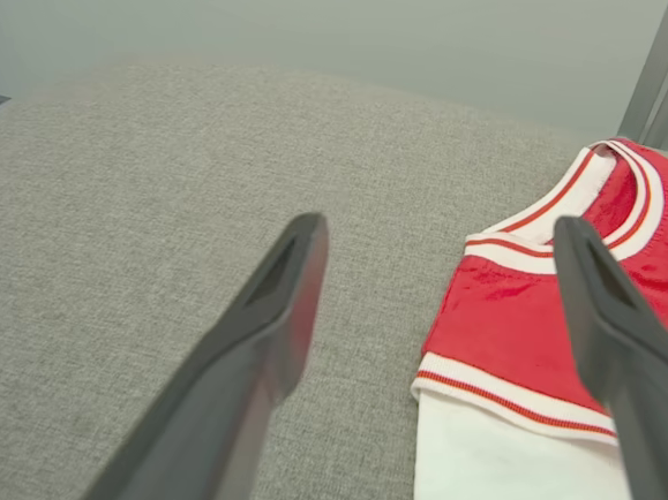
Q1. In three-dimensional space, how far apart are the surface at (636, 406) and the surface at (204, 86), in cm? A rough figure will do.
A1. 40 centimetres

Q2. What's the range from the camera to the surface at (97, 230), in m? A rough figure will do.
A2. 0.28 metres

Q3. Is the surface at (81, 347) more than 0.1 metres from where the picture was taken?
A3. Yes

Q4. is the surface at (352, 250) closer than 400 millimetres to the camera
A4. Yes

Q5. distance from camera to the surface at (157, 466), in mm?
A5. 67 millimetres

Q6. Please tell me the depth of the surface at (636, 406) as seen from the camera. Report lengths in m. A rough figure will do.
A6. 0.07 metres

